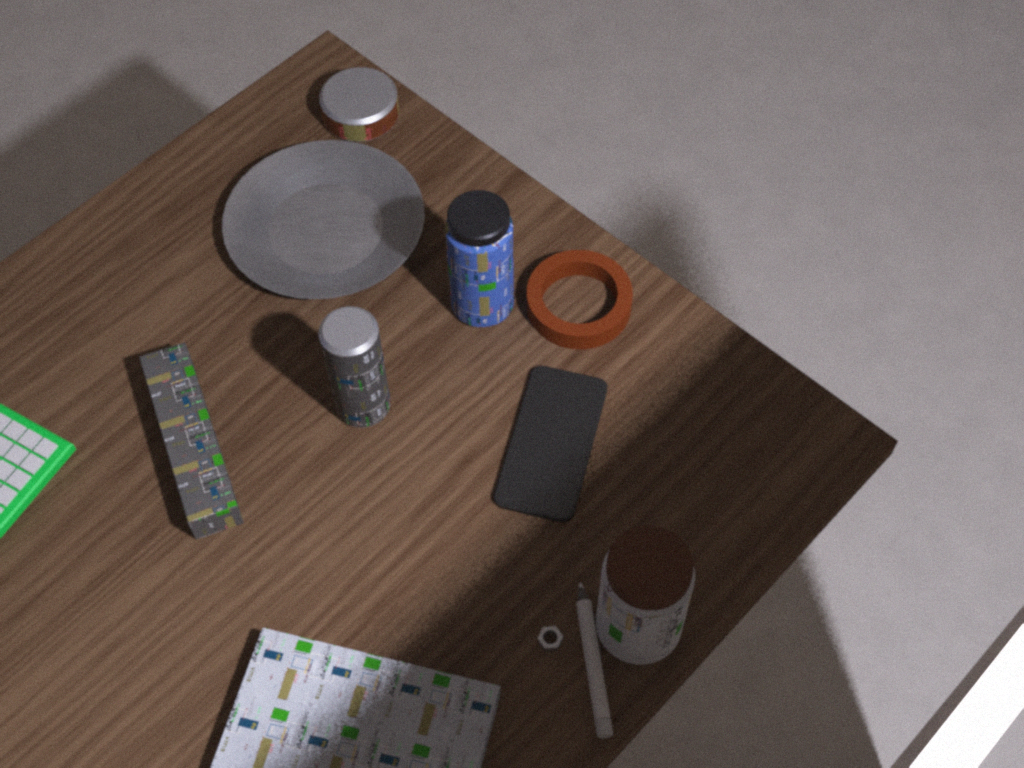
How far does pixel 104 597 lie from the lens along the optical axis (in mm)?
1203

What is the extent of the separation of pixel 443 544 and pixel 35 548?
1.220 ft

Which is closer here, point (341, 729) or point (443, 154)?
point (341, 729)

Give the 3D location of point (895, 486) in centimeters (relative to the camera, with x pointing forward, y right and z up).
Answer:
(211.3, 60.1, -16.1)

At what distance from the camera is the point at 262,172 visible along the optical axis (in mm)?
1434

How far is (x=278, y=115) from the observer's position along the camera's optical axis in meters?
1.502

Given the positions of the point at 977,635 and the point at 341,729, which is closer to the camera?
the point at 341,729

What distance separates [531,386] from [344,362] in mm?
204

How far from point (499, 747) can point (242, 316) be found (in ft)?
1.674

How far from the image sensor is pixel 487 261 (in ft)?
4.112

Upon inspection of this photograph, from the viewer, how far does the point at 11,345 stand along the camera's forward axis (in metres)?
1.345

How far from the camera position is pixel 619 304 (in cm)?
133.6

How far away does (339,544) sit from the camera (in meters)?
1.228

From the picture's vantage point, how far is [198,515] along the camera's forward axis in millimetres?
1205

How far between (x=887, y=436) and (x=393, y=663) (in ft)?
1.683

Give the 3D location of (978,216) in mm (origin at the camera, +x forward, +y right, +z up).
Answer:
(2391, 827, 297)

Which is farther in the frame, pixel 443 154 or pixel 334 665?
pixel 443 154
